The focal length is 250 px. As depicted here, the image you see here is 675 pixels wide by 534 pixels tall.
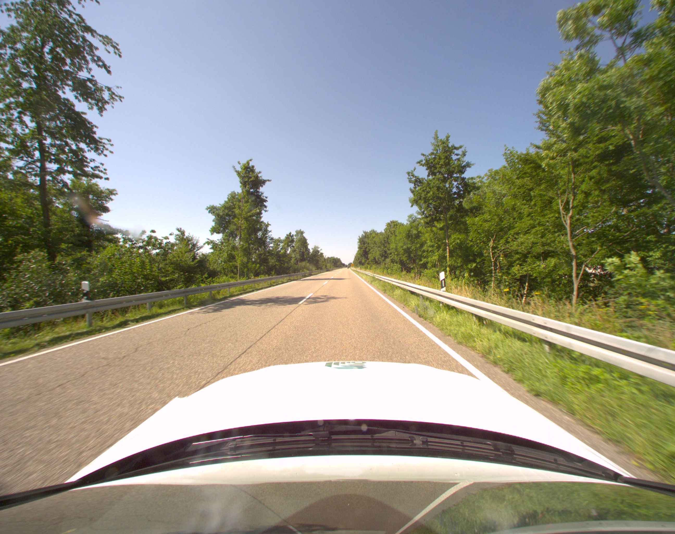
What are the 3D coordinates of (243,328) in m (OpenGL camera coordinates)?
(-2.47, -1.56, -6.32)

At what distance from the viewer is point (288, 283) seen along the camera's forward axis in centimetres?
2535

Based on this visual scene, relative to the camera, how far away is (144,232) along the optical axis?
17828mm

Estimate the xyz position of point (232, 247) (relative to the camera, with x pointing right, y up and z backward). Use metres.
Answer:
(-15.08, 2.40, -34.88)

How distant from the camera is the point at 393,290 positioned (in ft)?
41.8

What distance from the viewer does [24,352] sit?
482cm

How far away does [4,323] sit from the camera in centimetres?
498

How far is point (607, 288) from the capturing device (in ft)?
19.5

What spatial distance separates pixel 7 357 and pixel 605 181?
1598 cm

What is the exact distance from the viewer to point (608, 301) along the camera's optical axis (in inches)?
232

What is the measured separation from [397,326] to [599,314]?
391cm

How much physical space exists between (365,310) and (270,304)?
4200 millimetres

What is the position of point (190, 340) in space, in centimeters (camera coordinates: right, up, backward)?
(-325, -159, -540)

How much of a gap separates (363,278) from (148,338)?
2531 cm

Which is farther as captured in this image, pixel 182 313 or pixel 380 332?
pixel 182 313

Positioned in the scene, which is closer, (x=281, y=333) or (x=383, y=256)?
(x=281, y=333)

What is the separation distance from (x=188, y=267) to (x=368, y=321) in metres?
19.7

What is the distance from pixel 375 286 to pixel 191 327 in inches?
556

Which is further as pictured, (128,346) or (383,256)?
(383,256)

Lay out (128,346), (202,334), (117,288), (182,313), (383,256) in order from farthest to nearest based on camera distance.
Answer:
(383,256), (117,288), (182,313), (202,334), (128,346)

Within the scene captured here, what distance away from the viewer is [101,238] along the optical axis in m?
25.5

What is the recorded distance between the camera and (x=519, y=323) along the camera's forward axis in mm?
4013

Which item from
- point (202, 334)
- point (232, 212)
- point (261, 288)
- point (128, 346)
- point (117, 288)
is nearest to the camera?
point (128, 346)
